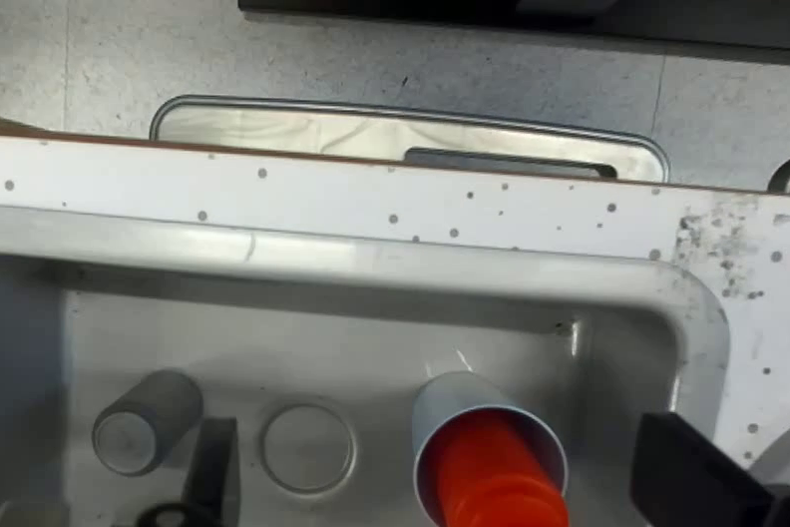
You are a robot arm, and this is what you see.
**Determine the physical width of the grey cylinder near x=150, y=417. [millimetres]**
26 mm wide.

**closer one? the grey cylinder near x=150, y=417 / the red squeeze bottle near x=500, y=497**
Should be the red squeeze bottle.

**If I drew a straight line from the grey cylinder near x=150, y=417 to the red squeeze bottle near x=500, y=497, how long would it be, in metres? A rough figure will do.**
They're about 0.12 m apart.

